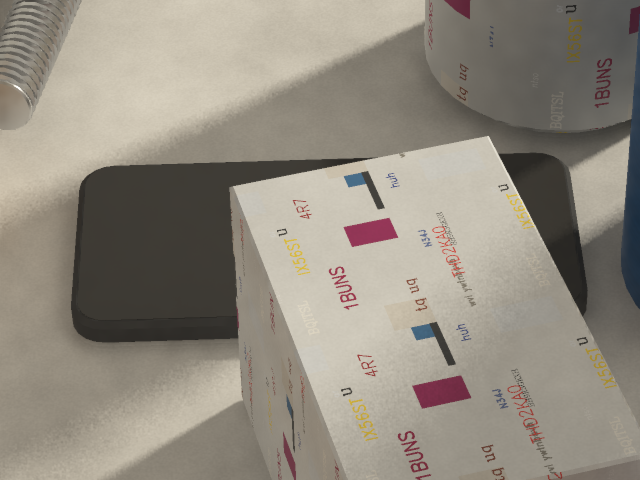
Point (503, 475) appears at a camera distance of 0.564 meters.
Straight-line distance, point (406, 430) to point (396, 438): 0.003 meters.
Point (396, 438) lies at roughly 0.573 meters from the camera.
Of point (406, 430) and point (445, 54), the one farther from the camera is point (445, 54).
In this image, the depth of point (291, 168) is roughly 0.750 meters.
The depth of point (281, 66) is 0.800 meters.
The distance separating point (281, 66) and point (291, 168) is roughly 0.060 meters.
Along the camera's viewing axis, point (202, 271) is 0.718 meters out.
